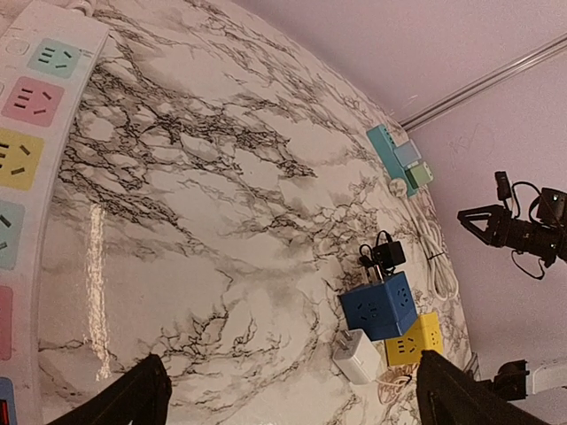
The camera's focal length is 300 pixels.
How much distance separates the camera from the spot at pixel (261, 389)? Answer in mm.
About 205mm
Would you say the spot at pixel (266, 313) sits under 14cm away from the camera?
No
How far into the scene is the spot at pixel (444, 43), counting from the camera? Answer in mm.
About 584mm
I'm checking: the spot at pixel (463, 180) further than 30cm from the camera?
Yes
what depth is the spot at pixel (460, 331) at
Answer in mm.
About 611mm
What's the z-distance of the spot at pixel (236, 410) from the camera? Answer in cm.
About 18.2cm
